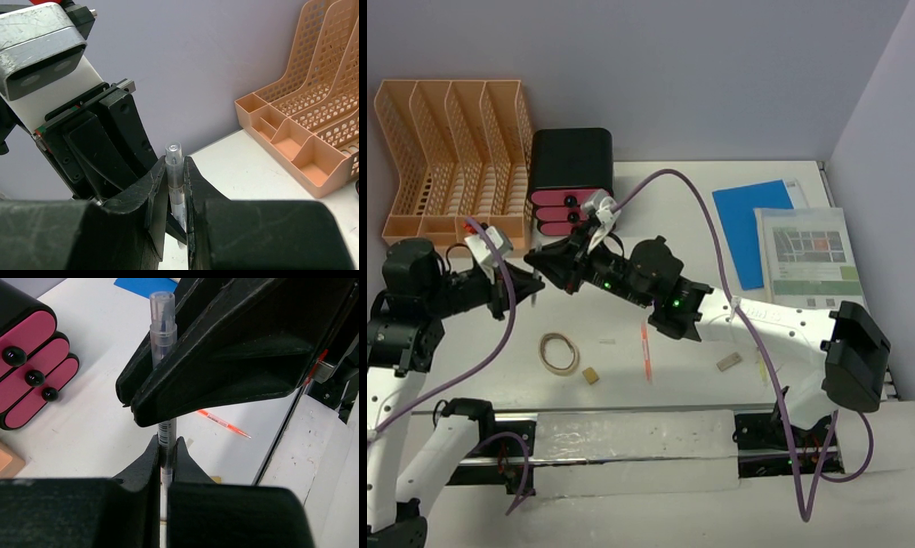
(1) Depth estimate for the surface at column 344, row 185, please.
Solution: Roughly 17.8 in.
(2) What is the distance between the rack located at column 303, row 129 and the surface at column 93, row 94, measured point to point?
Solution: Roughly 18.9 in.
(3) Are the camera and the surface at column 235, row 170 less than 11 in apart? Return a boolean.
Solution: False
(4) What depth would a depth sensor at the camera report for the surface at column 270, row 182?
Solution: Roughly 20.4 in.
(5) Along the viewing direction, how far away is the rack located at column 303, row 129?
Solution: Roughly 19.6 in.
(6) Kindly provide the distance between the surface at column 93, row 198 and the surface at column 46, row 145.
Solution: Roughly 2.9 in.
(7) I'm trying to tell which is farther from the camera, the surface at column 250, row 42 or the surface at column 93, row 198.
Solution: The surface at column 250, row 42.
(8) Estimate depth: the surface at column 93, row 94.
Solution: Roughly 6.1 in.
